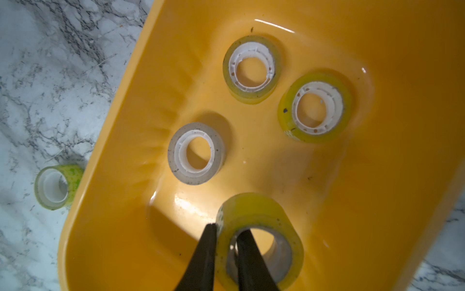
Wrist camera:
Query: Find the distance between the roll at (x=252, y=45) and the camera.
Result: about 0.13 metres
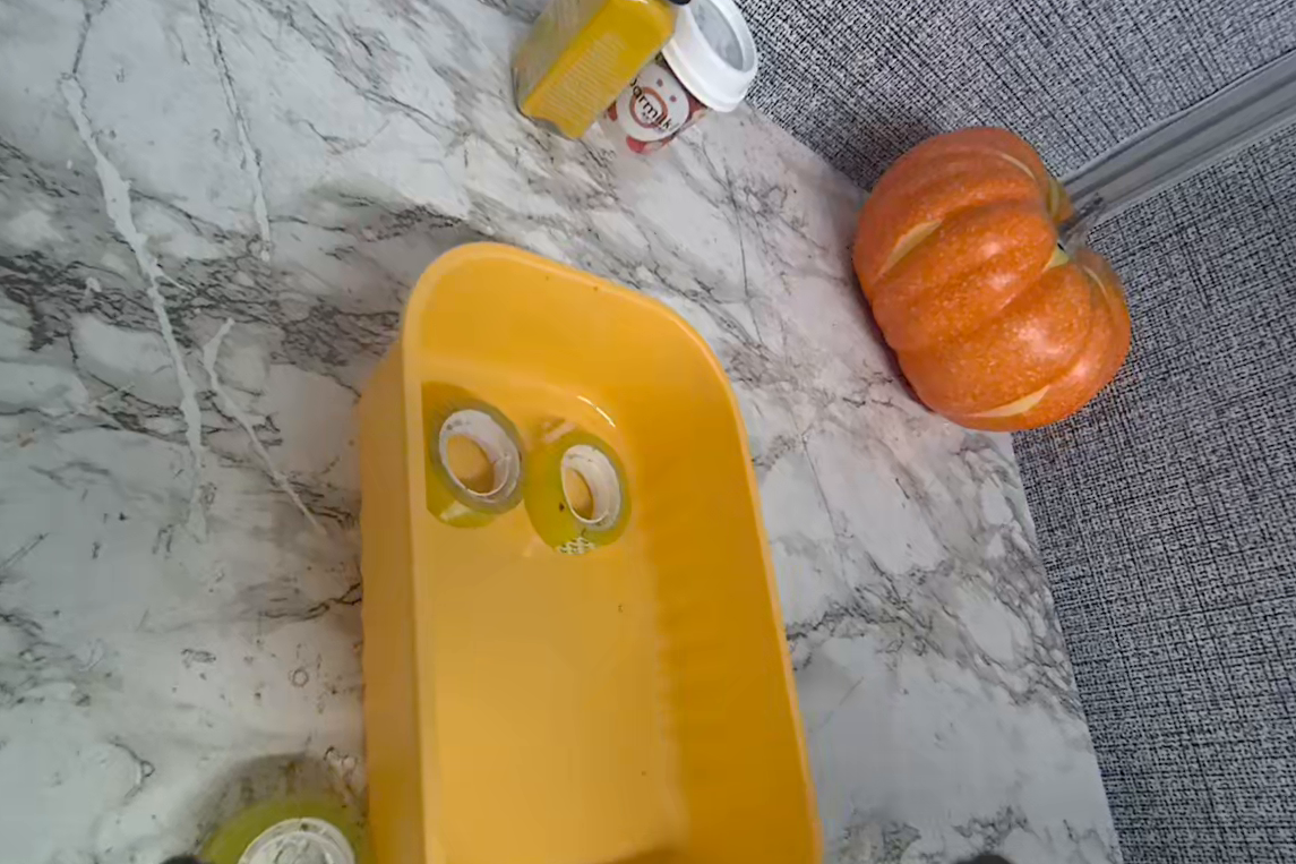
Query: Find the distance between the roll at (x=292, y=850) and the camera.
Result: about 0.22 metres
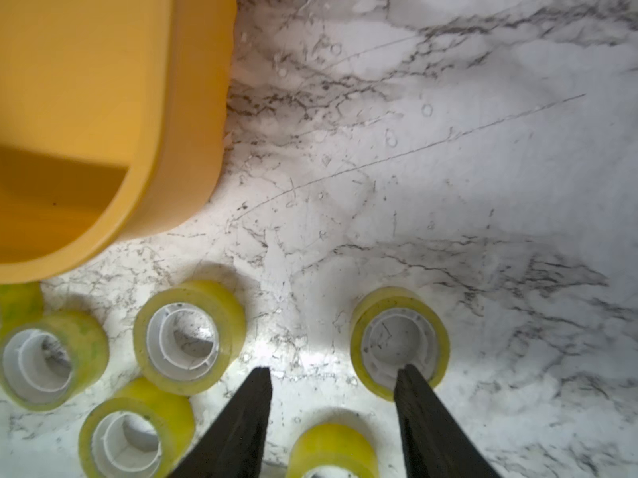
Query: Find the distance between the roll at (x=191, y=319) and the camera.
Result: about 0.14 metres
